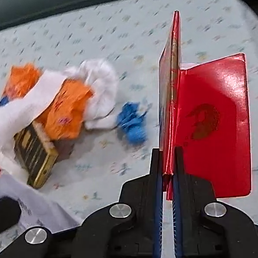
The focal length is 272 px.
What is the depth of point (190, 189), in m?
0.093
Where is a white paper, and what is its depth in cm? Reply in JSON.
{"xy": [44, 208], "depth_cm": 13.4}
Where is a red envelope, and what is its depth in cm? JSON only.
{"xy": [217, 125], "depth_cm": 16.1}
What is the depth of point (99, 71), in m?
0.348
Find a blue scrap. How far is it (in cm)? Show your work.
Position in the image: (131, 125)
Edge pixels: (116, 124), (145, 124)
Apparent size = 145 − 116 = 29 px
True size ≈ 3.6 cm
Depth = focal length × true size ÷ apparent size = 272 × 3.6 ÷ 29 = 33.8 cm
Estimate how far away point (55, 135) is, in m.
0.292
